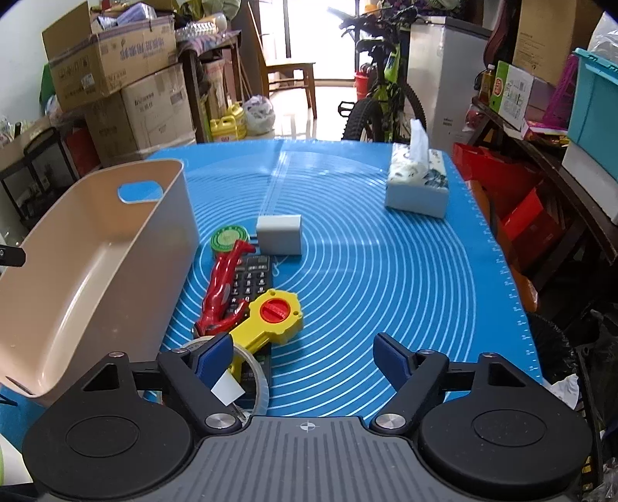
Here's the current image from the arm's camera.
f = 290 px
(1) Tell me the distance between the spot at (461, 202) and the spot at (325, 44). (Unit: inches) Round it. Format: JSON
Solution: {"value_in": 117}
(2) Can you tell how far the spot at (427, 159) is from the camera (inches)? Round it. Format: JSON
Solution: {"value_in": 14}
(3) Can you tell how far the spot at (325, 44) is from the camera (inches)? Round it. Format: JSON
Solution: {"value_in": 92}
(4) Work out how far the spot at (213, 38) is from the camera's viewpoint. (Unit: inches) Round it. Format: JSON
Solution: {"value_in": 41}
